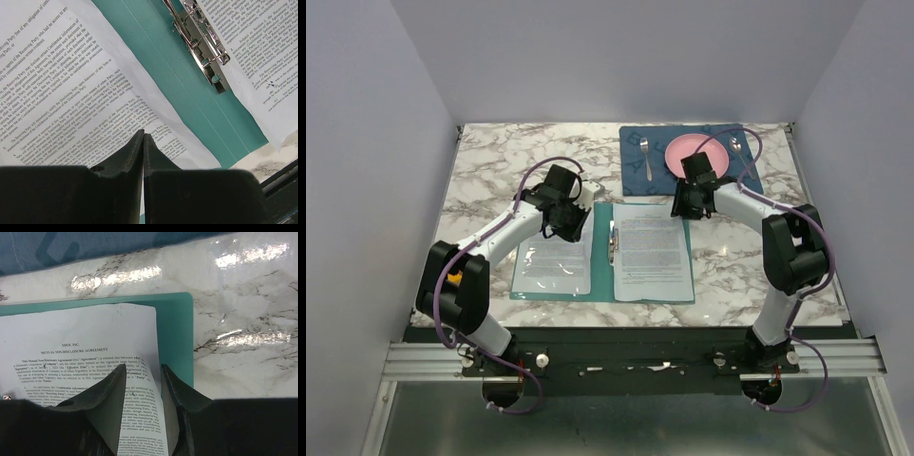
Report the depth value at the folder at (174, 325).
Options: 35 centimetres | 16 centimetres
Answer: 16 centimetres
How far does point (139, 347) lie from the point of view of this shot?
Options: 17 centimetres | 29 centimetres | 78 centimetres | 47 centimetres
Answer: 17 centimetres
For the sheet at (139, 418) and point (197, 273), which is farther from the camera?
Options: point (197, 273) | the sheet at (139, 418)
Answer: the sheet at (139, 418)
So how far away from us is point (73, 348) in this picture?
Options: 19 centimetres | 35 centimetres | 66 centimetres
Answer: 19 centimetres
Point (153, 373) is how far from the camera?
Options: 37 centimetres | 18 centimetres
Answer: 18 centimetres
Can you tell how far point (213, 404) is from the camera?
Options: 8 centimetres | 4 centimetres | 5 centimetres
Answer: 4 centimetres
